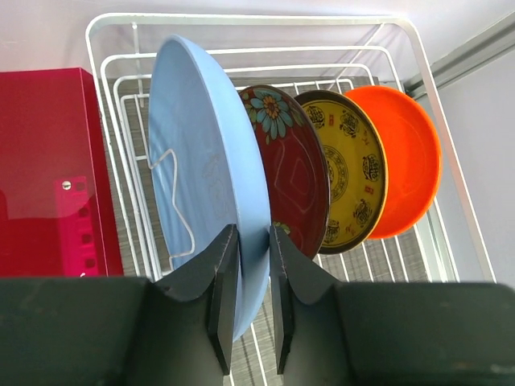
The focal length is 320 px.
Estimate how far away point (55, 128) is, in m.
0.282
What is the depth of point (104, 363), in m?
0.029
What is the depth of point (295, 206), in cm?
23.5
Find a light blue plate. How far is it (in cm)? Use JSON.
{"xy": [199, 118], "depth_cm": 21.0}
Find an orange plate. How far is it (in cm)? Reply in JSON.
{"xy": [406, 130], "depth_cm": 27.7}
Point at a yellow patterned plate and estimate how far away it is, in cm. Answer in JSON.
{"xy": [349, 138], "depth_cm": 26.8}
